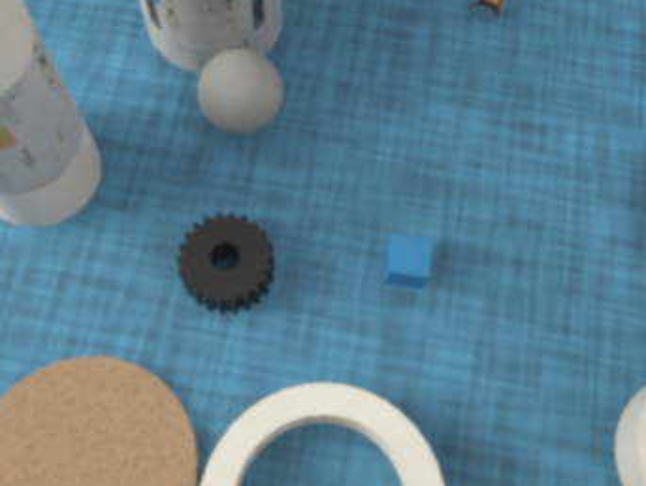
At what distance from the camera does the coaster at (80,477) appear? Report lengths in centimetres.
Approx. 36.7 cm.
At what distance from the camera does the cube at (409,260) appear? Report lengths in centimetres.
Approx. 38.9 cm.
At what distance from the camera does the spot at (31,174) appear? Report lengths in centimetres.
Approx. 36.0 cm.
